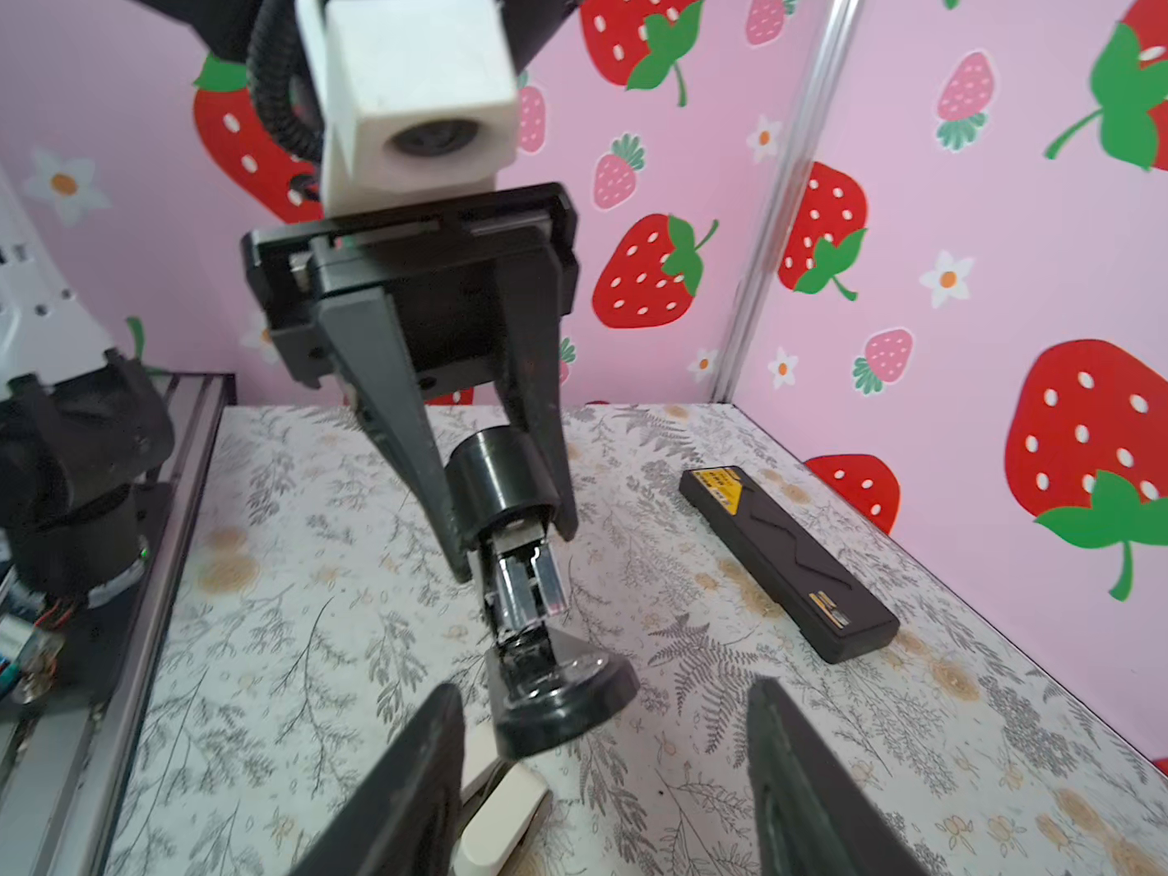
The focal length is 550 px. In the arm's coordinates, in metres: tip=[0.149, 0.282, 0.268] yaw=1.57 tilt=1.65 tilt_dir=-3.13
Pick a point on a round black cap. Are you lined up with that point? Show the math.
Round black cap: at (563, 702)
Where the gripper would land if lowered vertically: below the image
Error right in the image ≈ -0.002 m
Error up in the image ≈ 0.023 m
Image right, in the arm's axes = (cos(yaw), sin(yaw)) = (cos(1.57), sin(1.57)) = (0.001, 1.000)
Image up, in the arm's axes = (-sin(yaw), cos(yaw)) = (-1.000, 0.001)
Move = error right · image right + error up · image up = -0.002 · (0.001, 1.000) + 0.023 · (-1.000, 0.001) = (-0.023, -0.002) m
Target = tip + move = (0.149, 0.282) + (-0.023, -0.002) = (0.126, 0.280) m
Length of the move = √((-0.023)² + (-0.002)²) = 0.023 m
Lined up (within 0.02 m)? 0.023 ≥ 0.02, so no
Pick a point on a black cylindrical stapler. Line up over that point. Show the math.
Black cylindrical stapler: at (500, 475)
Where the gripper would land if lowered vertically: below the image
Error right in the image ≈ -0.027 m
Error up in the image ≈ 0.058 m
Image right, in the arm's axes = (cos(yaw), sin(yaw)) = (cos(1.57), sin(1.57)) = (0.001, 1.000)
Image up, in the arm's axes = (-sin(yaw), cos(yaw)) = (-1.000, 0.001)
Move = error right · image right + error up · image up = -0.027 · (0.001, 1.000) + 0.058 · (-1.000, 0.001) = (-0.058, -0.027) m
Target = tip + move = (0.149, 0.282) + (-0.058, -0.027) = (0.091, 0.255) m
Length of the move = √((-0.058)² + (-0.027)²) = 0.064 m
Lined up to begin with (within 0.02 m)? 0.064 ≥ 0.02, so no
